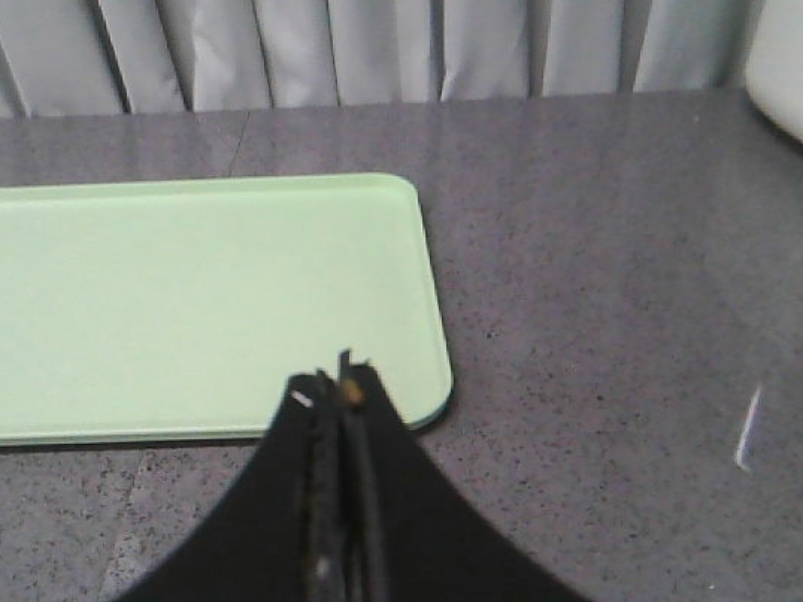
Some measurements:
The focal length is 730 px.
How far left or right of the fingertips is the light-green tray @ 105,311?
=> 0.142 m left.
Does the TCP fall short of the light-green tray @ 105,311 after 0.7 m along its heading?
=> No.
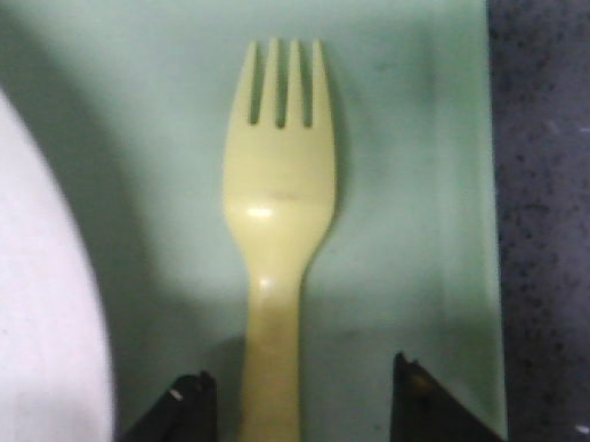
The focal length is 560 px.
How far left or right of the fingertips is the plate @ 22,415?
=> 0.062 m left.
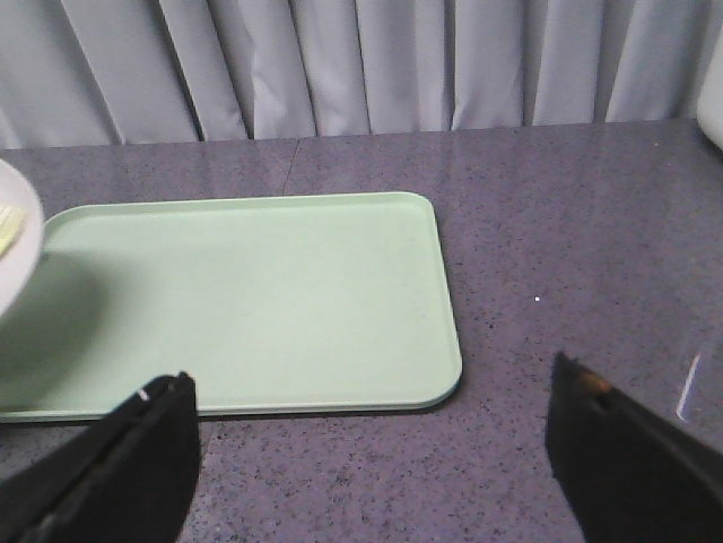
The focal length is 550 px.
How far left or right of the fingertips is the plate @ 18,263?
=> 0.225 m left.
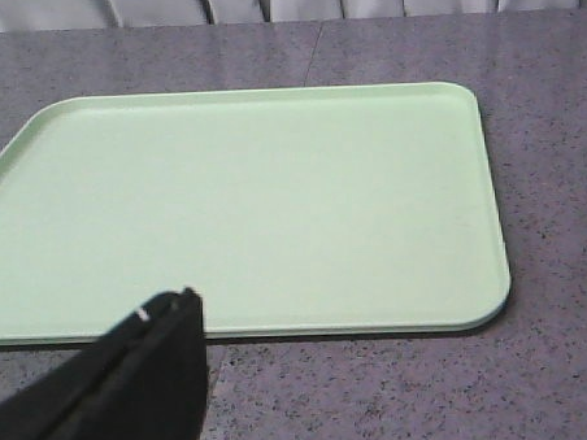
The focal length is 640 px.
How far left or right of the fingertips is the light-green tray @ 317,210?
=> 0.055 m left.
